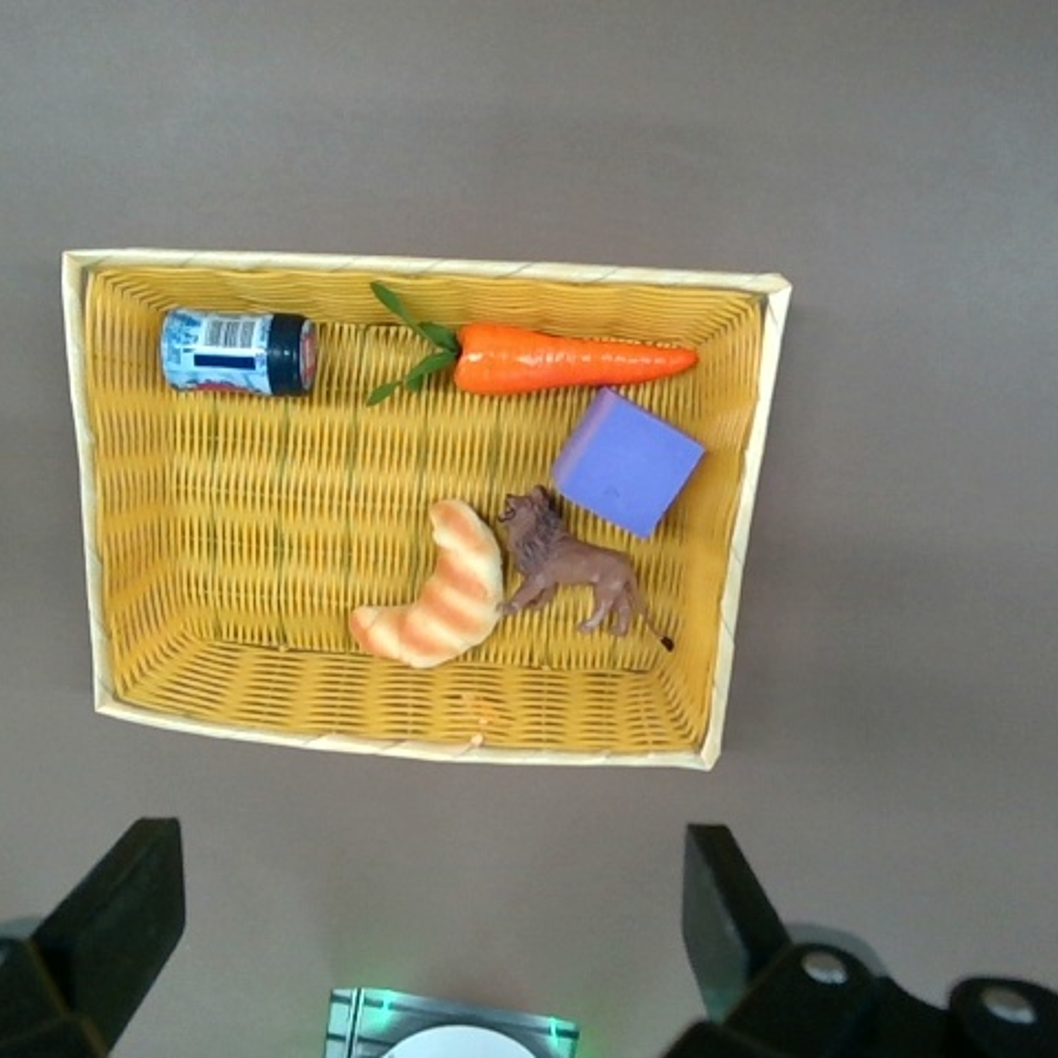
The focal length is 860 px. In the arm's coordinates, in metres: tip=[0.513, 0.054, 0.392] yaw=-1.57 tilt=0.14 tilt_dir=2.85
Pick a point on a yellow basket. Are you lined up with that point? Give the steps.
Yellow basket: at (245, 519)
Going straight down, the gripper lands at: (500, 474)
Error right in the image: about -0.165 m
Error up in the image: about -0.028 m
Image right, in the arm's axes = (cos(yaw), sin(yaw)) = (cos(-1.57), sin(-1.57)) = (0.001, -1.000)
Image up, in the arm's axes = (-sin(yaw), cos(yaw)) = (1.000, 0.001)
Move = error right * image right + error up * image up = -0.165 * (0.001, -1.000) + (-0.028) * (1.000, 0.001) = (-0.028, 0.165) m
Target = tip + move = (0.513, 0.054) + (-0.028, 0.165) = (0.485, 0.219) m
Length of the move = sqrt((-0.028)^2 + 0.165^2) = 0.167 m
Lined up (within 0.02 m)? 0.167 >= 0.02, so no
